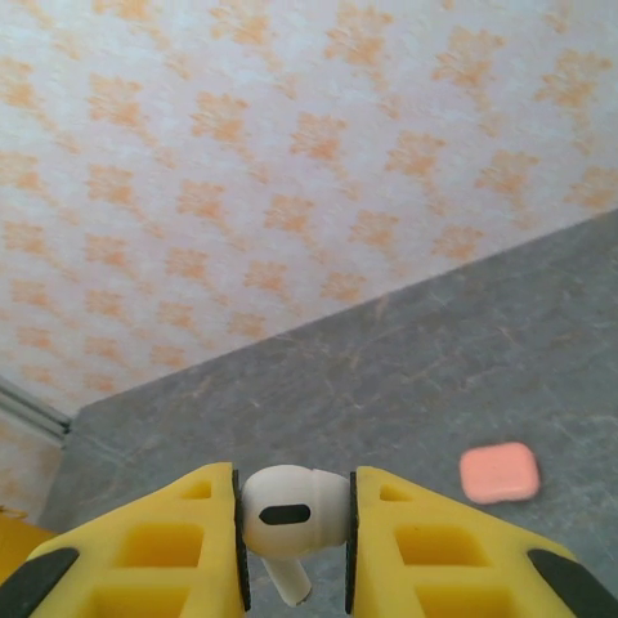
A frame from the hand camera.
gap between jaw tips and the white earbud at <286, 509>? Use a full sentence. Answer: The white earbud at <286, 509> lies roughly 0.012 metres from the fingertips.
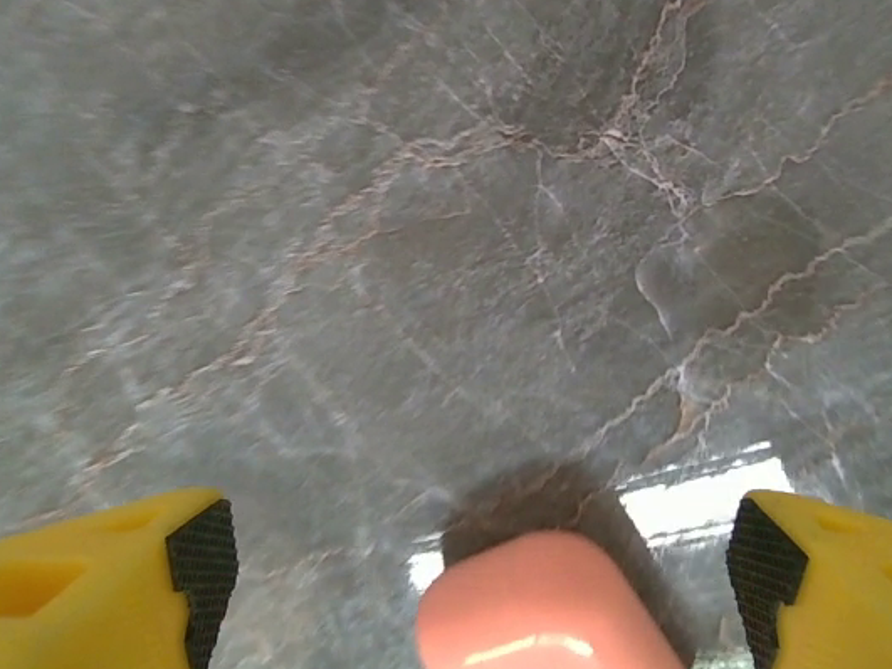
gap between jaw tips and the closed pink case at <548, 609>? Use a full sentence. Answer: The closed pink case at <548, 609> lies roughly 0.034 metres from the fingertips.
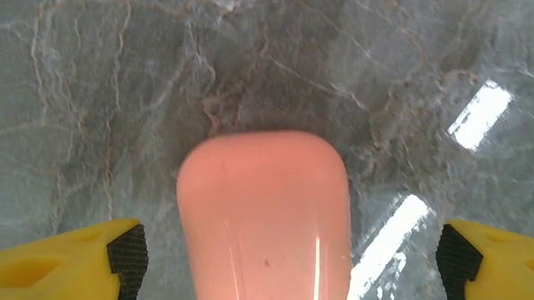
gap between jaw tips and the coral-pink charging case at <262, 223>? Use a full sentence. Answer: The coral-pink charging case at <262, 223> lies roughly 0.010 metres from the fingertips.
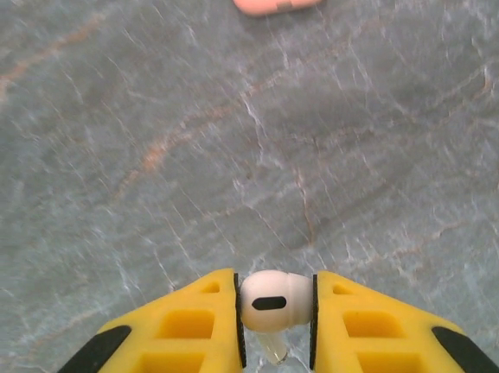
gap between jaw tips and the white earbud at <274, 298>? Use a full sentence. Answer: The white earbud at <274, 298> lies roughly 0.010 metres from the fingertips.
